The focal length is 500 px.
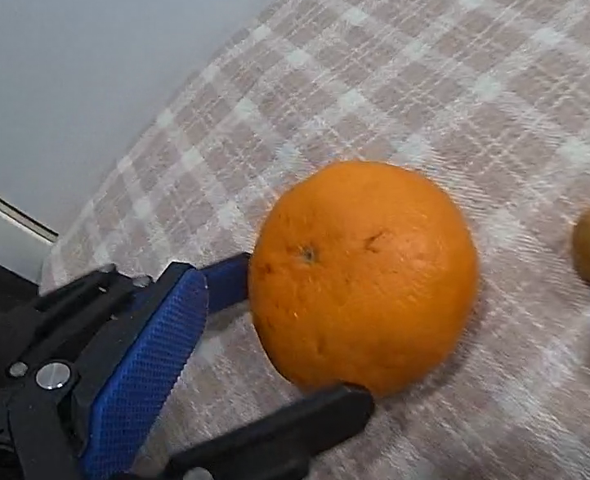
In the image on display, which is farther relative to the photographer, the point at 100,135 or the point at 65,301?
the point at 100,135

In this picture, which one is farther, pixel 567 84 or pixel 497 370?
pixel 567 84

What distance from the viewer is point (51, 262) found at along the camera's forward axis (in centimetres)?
31.0

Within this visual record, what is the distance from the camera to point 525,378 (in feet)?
0.461

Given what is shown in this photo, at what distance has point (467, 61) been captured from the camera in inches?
7.79

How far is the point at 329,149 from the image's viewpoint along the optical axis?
0.715ft

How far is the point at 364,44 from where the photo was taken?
23.6 centimetres

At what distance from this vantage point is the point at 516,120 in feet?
0.573

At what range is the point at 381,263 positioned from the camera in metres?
0.126

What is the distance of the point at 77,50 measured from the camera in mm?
263

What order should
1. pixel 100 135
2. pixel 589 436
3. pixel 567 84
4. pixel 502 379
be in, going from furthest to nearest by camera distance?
1. pixel 100 135
2. pixel 567 84
3. pixel 502 379
4. pixel 589 436

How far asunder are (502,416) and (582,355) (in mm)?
31

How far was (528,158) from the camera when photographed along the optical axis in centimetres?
16.7

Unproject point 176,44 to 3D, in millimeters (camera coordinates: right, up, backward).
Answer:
(-77, 115, -288)

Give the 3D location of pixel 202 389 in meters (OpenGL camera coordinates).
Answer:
(-0.040, -0.063, -0.203)

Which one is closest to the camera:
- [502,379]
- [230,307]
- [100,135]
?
[502,379]

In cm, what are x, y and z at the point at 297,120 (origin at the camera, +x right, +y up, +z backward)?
(0.0, 5.6, -23.5)

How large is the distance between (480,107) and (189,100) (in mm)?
177

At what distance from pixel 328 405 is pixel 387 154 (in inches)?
4.52

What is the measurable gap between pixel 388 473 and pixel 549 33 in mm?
184

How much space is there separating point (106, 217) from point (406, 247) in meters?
0.216

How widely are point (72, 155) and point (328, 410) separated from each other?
0.258m
